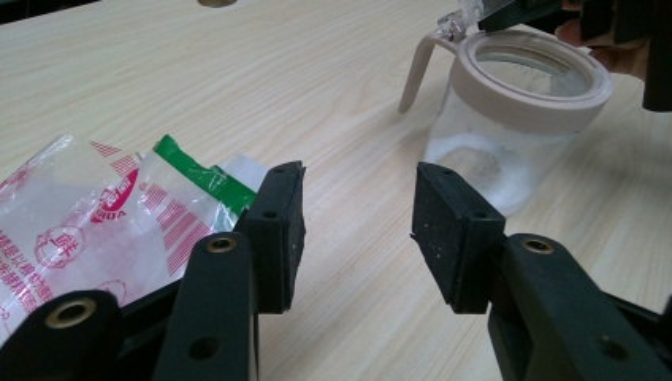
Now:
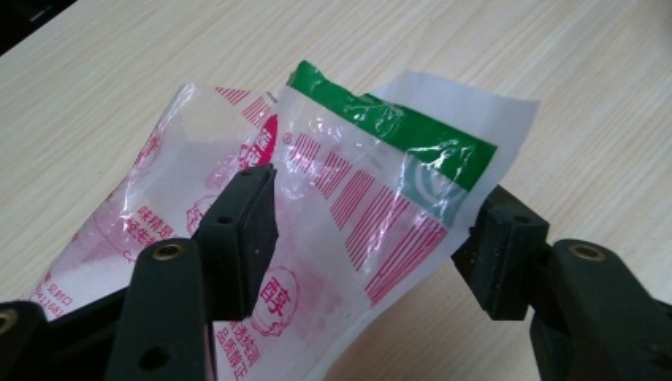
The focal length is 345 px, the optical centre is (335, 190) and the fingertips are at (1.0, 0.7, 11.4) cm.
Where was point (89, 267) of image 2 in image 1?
out of view
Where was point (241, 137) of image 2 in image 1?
[106, 182]
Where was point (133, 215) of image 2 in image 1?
out of view
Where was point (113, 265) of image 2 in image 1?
out of view
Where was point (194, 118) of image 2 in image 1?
[65, 161]
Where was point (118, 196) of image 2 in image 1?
out of view
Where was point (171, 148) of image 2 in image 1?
[37, 182]
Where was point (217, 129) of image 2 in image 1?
[85, 173]
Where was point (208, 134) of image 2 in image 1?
[75, 175]
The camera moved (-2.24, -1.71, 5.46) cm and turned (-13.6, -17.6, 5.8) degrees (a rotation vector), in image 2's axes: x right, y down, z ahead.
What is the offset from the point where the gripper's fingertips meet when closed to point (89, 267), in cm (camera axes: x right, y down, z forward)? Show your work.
Match in image 1: out of view, so can't triangulate
Depth by eye: about 12.0 cm
Right of the camera = (x - centre x) * depth / focal length = (89 - 335) * 12.0 / 345 = -8.6 cm
Down from the camera = (y - centre y) * depth / focal length = (267 - 190) * 12.0 / 345 = 2.7 cm
Offset = (right, down, depth) - fingertips = (-8.6, 2.7, 12.0) - (1.0, 0.7, 11.4) = (-9.6, 2.0, 0.6) cm
Between the fingers? no
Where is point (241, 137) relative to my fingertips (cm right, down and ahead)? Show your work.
Match in image 1: (106, 182)
Lens distortion: small, but there's too little parallax to triangulate reliably
Depth by eye: about 13.4 cm
Right of the camera = (x - centre x) * depth / focal length = (241 - 335) * 13.4 / 345 = -3.7 cm
Down from the camera = (y - centre y) * depth / focal length = (137 - 190) * 13.4 / 345 = -2.1 cm
Offset = (right, down, depth) - fingertips = (-3.7, -2.1, 13.4) - (1.0, 0.7, 11.4) = (-4.7, -2.8, 2.0) cm
Between the fingers? no
